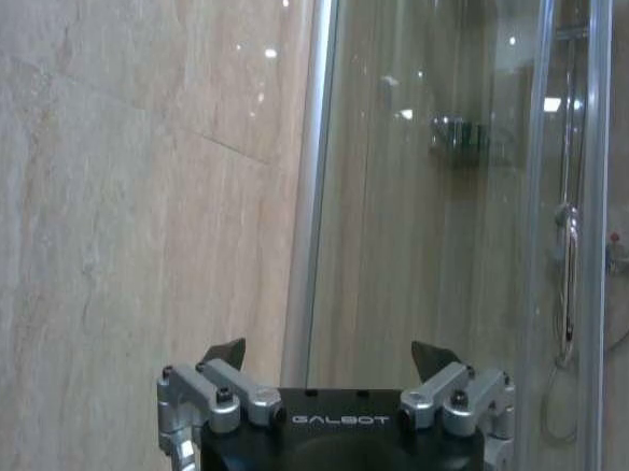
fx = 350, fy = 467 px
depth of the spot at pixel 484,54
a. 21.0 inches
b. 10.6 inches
a. 21.0 inches
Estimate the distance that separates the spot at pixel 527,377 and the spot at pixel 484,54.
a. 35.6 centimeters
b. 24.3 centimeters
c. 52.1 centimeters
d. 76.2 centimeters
a. 35.6 centimeters
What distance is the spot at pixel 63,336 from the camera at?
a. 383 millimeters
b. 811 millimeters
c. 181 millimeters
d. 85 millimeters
a. 383 millimeters
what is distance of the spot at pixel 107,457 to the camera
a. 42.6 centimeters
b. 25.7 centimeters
a. 42.6 centimeters
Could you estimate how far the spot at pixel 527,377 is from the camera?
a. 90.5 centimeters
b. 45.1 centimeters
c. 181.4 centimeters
b. 45.1 centimeters
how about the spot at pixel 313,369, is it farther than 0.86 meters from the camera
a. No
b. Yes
a. No
